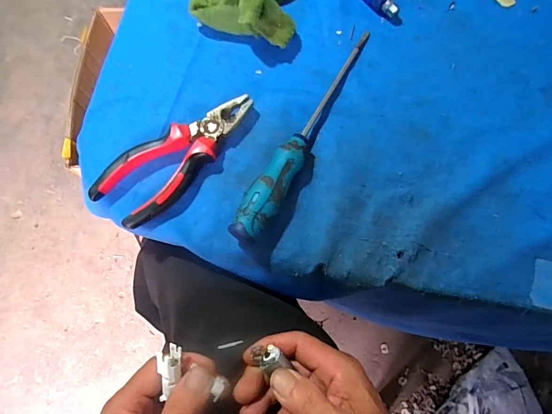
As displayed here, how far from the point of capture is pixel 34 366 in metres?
0.875

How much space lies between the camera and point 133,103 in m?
0.354

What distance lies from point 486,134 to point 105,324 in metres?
0.915

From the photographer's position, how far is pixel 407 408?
2.815ft

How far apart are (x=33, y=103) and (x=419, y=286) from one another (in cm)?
113.0

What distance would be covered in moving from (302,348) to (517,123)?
0.301 metres

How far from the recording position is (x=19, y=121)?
102.0cm

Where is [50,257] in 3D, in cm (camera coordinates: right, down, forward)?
(-58.2, 13.0, 94.2)

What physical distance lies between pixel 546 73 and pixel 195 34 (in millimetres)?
364

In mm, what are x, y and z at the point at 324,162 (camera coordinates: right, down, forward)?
(45, -41, 341)

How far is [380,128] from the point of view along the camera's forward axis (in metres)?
0.357

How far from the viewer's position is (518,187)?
0.341 m

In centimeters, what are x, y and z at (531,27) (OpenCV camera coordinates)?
(27.3, -19.2, 39.1)

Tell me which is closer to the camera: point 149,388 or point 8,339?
point 149,388

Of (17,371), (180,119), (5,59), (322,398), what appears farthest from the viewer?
(5,59)

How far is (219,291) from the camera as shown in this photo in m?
0.338

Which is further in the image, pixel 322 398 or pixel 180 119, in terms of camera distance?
pixel 180 119

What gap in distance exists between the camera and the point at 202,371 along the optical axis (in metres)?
0.288

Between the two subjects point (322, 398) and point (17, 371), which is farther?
point (17, 371)

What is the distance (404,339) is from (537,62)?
27.56 inches

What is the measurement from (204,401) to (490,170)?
0.322m

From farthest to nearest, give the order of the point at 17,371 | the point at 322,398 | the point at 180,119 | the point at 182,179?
1. the point at 17,371
2. the point at 180,119
3. the point at 182,179
4. the point at 322,398

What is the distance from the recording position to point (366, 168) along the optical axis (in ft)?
1.130
